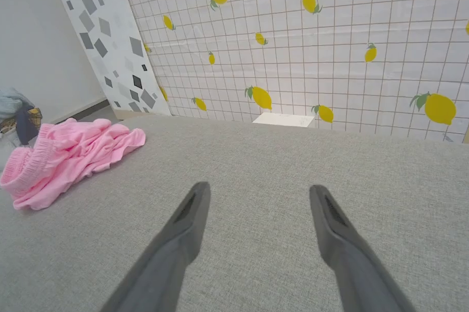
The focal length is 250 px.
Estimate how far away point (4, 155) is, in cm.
114.3
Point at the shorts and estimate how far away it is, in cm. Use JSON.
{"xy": [72, 155], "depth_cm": 36.7}
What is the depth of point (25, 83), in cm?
148.7
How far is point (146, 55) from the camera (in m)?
1.158
